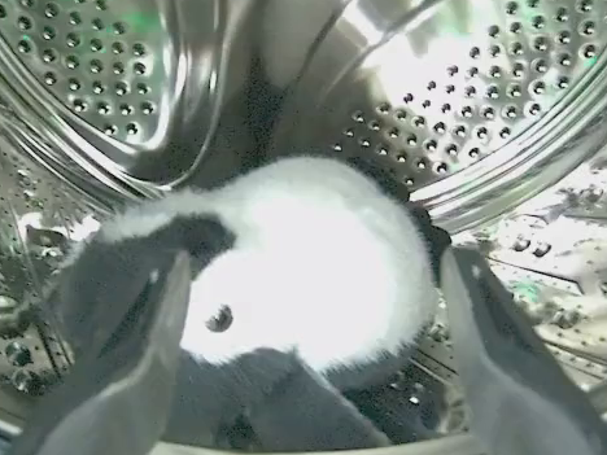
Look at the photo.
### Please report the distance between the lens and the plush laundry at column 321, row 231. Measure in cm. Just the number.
35

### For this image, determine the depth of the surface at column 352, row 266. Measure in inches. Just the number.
14

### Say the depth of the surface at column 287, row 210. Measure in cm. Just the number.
34

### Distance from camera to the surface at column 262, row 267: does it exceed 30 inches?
no

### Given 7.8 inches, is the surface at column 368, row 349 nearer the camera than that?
no

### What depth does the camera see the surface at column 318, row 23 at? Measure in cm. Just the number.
50

